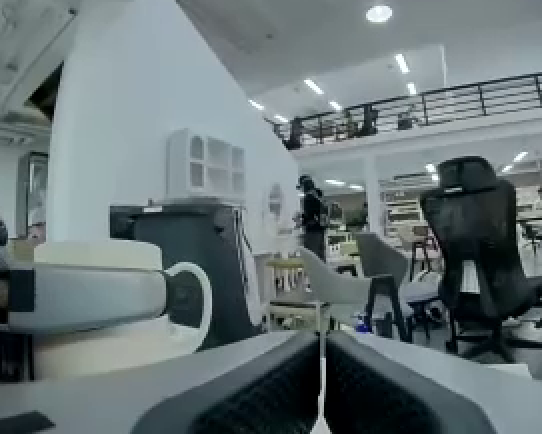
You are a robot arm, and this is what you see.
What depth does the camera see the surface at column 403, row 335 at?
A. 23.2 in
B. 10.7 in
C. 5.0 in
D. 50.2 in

D. 50.2 in

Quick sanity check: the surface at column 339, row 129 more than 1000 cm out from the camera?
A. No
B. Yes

A. No

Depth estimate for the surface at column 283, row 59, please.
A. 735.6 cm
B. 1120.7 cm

A. 735.6 cm

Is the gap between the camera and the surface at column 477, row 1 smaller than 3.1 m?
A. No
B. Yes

A. No

